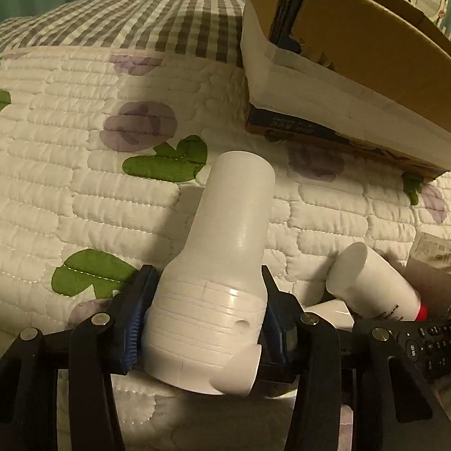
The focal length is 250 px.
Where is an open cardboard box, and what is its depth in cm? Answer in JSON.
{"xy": [368, 65], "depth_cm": 8.2}
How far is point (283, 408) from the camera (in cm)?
8.0
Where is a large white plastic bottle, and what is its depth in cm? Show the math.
Location: (225, 255)
Edges: (167, 265), (262, 277)
Apparent size = √((262 − 167)² + (277 − 265)²) = 96 px
Actual size ≈ 3.5 cm
Distance = focal length × actual size ÷ apparent size = 250 × 3.5 ÷ 96 = 9.1 cm
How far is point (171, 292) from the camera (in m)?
0.08
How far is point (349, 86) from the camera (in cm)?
9.7
